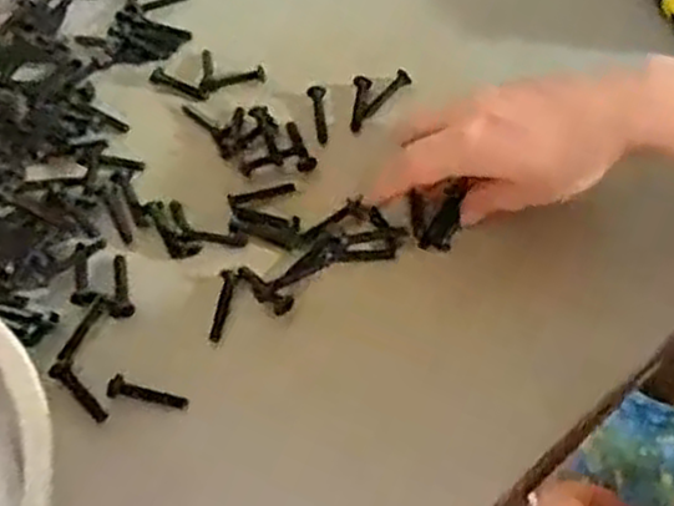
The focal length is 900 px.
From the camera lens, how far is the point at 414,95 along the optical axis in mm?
553

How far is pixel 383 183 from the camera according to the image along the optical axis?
0.51 metres

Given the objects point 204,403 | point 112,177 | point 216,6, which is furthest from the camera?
point 216,6

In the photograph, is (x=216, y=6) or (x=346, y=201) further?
(x=216, y=6)

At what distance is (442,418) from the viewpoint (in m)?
0.50

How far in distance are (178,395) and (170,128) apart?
16.5cm

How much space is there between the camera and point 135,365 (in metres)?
0.49

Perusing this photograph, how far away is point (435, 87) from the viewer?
549mm

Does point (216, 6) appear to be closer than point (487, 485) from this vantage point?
No

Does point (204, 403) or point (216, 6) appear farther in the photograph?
point (216, 6)

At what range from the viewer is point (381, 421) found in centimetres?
50.1

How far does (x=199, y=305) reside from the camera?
1.661 feet

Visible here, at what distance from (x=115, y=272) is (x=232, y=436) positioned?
10.8 cm

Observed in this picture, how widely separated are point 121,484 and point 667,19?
0.41 meters

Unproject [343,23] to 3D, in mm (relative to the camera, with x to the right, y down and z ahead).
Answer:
(5, -152, 596)

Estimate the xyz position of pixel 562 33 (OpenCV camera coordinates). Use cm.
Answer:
(14.6, -14.4, 56.5)

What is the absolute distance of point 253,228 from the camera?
0.52 m

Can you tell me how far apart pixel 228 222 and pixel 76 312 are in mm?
86

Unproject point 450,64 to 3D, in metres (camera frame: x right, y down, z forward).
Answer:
(0.070, -0.118, 0.555)

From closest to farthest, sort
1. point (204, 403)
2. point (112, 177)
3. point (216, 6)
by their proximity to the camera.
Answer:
point (204, 403), point (112, 177), point (216, 6)

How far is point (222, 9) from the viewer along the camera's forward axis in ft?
2.03

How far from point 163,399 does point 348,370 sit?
3.53 inches

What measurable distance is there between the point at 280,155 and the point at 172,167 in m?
0.06
